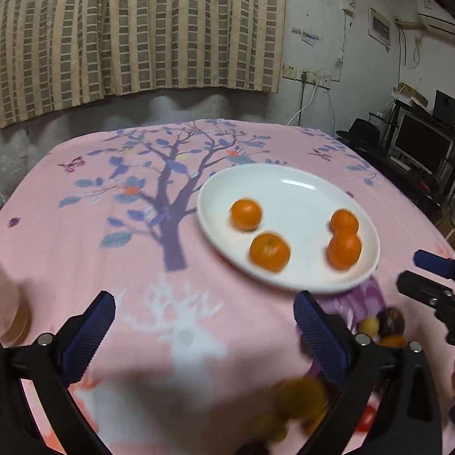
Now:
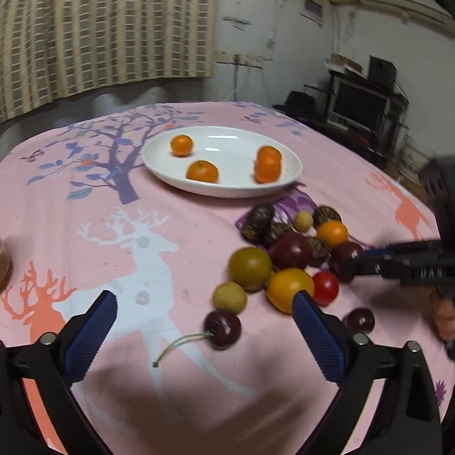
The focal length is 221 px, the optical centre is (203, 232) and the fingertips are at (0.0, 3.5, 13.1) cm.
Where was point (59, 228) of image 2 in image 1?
[87, 289]
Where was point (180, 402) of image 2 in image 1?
out of view
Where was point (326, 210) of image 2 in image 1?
[393, 315]
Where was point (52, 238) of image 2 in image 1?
[78, 300]
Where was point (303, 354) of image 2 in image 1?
out of view
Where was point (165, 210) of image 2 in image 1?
[218, 295]
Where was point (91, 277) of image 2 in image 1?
[120, 370]
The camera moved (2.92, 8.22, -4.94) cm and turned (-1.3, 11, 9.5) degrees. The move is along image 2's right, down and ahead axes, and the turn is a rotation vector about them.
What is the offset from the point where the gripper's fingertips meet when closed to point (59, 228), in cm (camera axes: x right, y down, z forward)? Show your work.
Match in image 1: (87, 289)
Lens distortion: too large to triangulate
Estimated depth ≈ 22.8 cm
Right of the camera ≈ -17.7 cm
Down from the camera ≈ -0.5 cm
From the fingertips = (right, down, depth) - fingertips = (-17.7, -0.5, 22.8) - (0.0, 3.5, 13.1) = (-17.7, -4.0, 9.7) cm
Between the fingers? no
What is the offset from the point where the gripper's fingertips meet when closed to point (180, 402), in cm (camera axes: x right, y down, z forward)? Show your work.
Match in image 1: out of view, so can't triangulate
Estimated depth ≈ 11.5 cm
Right of the camera ≈ -1.6 cm
Down from the camera ≈ 11.4 cm
From the fingertips = (right, down, depth) - fingertips = (-1.6, 11.4, 11.5) - (0.0, 3.5, 13.1) = (-1.6, 7.9, -1.6) cm
Between the fingers? no
